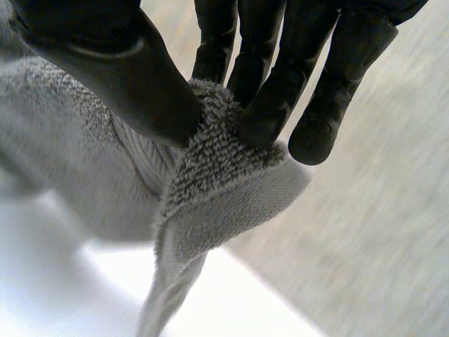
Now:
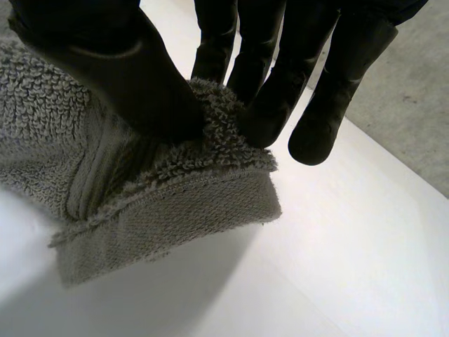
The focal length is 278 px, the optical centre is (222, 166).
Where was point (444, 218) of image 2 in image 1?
out of view
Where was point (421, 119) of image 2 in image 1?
[336, 300]
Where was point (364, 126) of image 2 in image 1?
[290, 301]
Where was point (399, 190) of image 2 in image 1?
out of view
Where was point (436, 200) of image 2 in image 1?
out of view
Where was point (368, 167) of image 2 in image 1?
out of view
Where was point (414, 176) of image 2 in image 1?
out of view
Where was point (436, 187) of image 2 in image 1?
out of view
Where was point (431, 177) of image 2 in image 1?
out of view
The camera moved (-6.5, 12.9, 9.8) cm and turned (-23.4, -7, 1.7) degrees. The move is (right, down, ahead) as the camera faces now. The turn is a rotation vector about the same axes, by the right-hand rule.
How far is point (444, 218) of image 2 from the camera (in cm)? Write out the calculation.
In image 1: out of view, so can't triangulate
Depth ≈ 50.6 cm
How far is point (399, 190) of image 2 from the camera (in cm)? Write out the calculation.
In image 1: out of view, so can't triangulate
Depth ≈ 48.1 cm
